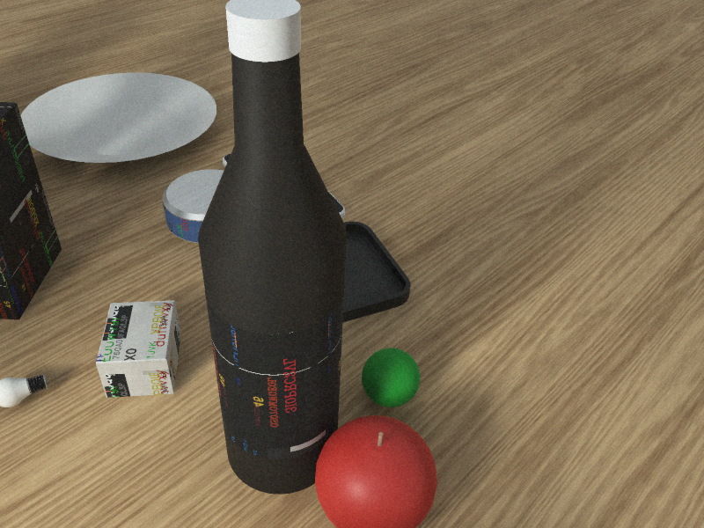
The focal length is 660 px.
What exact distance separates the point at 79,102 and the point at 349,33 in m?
0.440

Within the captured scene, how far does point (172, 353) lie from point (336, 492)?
179mm

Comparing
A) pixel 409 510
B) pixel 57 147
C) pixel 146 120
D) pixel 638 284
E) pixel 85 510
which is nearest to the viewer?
pixel 409 510

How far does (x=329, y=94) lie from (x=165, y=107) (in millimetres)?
213

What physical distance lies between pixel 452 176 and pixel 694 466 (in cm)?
38.6

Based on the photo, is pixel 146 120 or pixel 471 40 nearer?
pixel 146 120

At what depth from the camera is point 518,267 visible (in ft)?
2.035

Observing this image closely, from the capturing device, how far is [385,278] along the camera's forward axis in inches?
23.43

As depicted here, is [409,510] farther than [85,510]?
No

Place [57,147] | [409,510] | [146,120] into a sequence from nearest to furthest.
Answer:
[409,510] < [57,147] < [146,120]

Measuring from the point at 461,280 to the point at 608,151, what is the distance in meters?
0.320

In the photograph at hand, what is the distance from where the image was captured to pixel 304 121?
2.686ft

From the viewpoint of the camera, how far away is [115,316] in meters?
0.495

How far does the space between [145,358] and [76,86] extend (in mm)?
499

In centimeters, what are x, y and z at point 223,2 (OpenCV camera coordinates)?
(-22.0, -44.8, 113.1)

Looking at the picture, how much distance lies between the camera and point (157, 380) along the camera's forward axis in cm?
47.8

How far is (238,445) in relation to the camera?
16.16 inches

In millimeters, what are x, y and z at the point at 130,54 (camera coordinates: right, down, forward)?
(-318, -302, 951)

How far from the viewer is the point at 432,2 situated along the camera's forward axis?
3.857 feet

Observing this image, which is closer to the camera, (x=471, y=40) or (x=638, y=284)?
(x=638, y=284)

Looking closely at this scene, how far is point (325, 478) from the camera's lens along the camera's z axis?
385 mm

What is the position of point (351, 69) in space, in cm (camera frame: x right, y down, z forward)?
(-0.1, -27.6, 94.2)

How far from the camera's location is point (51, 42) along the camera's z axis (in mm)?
970
